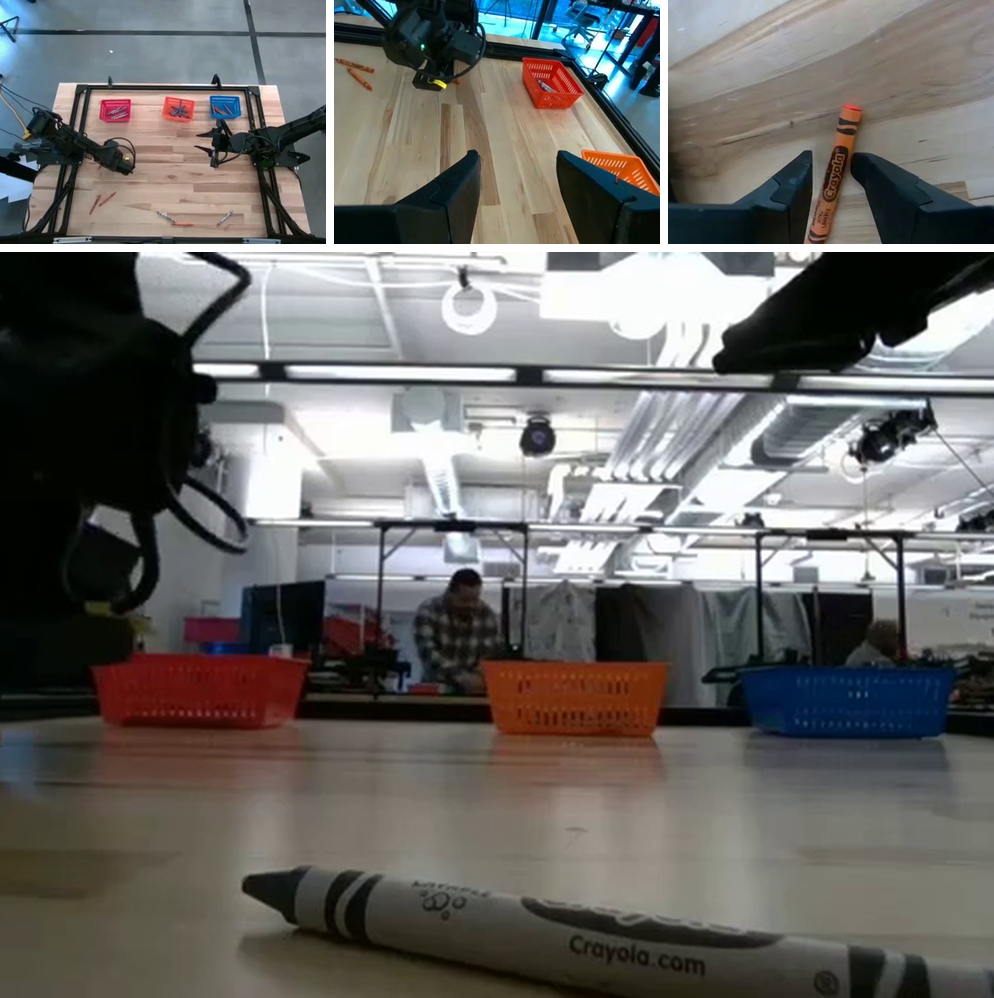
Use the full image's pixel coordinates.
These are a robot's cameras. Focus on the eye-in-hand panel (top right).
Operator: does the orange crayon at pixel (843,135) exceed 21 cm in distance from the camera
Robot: No
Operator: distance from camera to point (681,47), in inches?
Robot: 4.7 in
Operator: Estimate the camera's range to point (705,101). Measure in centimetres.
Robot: 12.1 cm
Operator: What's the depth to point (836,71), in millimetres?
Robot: 94 mm
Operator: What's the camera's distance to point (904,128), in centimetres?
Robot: 8.9 cm
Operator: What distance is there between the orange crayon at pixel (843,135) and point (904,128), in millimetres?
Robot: 25 mm
